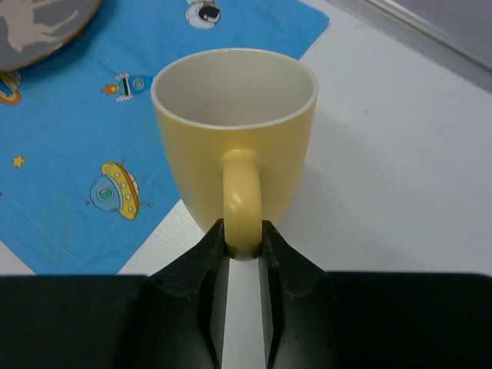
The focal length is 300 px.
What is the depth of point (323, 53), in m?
0.305
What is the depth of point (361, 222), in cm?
25.9
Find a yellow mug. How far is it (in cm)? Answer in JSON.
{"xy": [234, 108], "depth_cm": 17.9}
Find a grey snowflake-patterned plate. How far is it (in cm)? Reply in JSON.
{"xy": [36, 27], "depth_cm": 29.8}
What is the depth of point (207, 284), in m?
0.071
